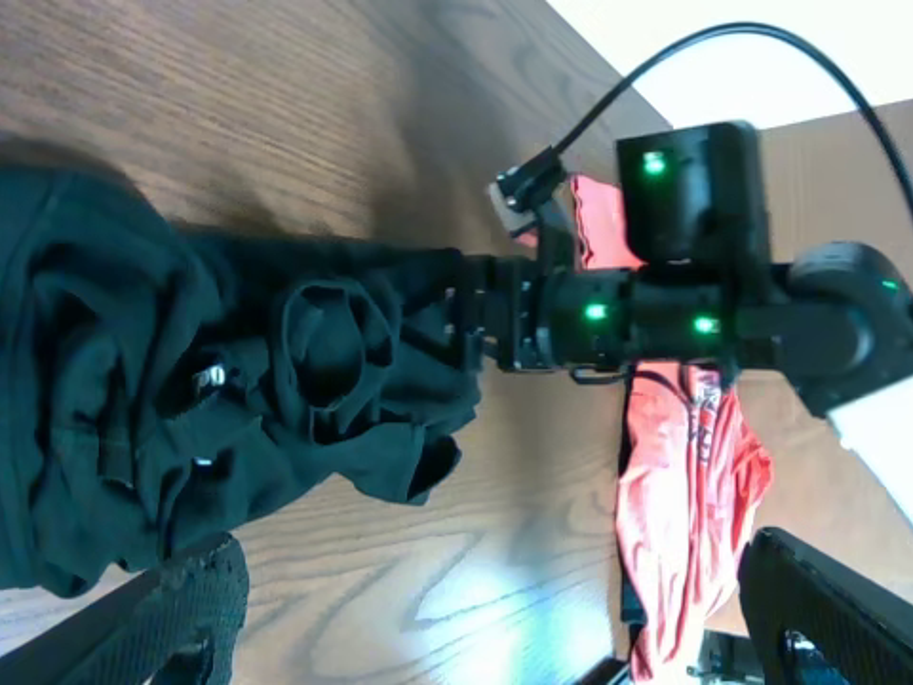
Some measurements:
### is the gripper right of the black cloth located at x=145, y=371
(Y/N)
Y

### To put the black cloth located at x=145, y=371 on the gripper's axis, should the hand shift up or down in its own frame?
down

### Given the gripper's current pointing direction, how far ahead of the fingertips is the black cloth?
16.1 cm

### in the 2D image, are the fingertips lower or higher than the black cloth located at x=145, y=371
lower

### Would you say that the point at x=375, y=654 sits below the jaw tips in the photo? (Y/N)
Y

